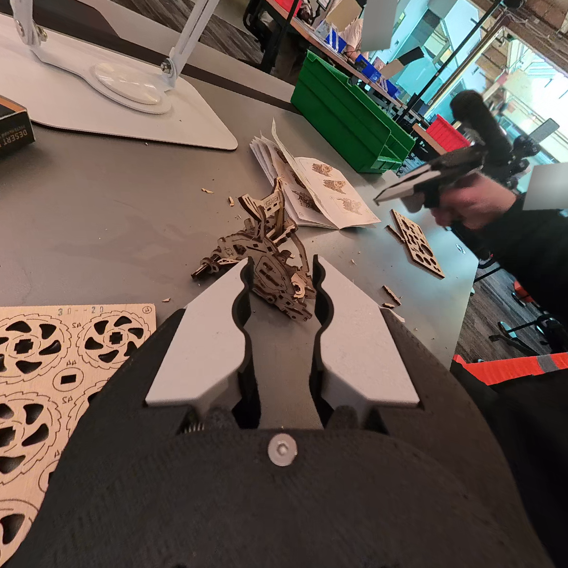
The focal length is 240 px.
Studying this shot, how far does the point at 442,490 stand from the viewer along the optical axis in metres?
0.044

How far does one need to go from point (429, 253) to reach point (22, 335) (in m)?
0.583

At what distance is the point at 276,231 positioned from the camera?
18.8cm

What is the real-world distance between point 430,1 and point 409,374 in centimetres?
778.4

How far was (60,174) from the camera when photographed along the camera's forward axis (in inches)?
6.85

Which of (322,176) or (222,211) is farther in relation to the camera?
(322,176)

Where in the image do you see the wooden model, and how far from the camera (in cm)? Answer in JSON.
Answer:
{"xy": [264, 261], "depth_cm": 17.6}

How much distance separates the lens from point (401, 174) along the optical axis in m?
3.743

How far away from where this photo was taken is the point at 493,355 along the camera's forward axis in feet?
6.681

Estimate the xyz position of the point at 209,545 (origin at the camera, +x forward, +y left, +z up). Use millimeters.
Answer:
(38, 12, -42)

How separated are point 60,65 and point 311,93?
0.497 metres

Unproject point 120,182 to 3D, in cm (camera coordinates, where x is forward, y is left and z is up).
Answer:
(19.8, 13.6, 8.4)

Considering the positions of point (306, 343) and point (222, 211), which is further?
point (222, 211)

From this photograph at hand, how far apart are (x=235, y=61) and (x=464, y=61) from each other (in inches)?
273.67

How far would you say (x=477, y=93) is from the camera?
0.319 meters

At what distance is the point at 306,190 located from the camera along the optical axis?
35.6cm

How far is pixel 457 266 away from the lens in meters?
0.552
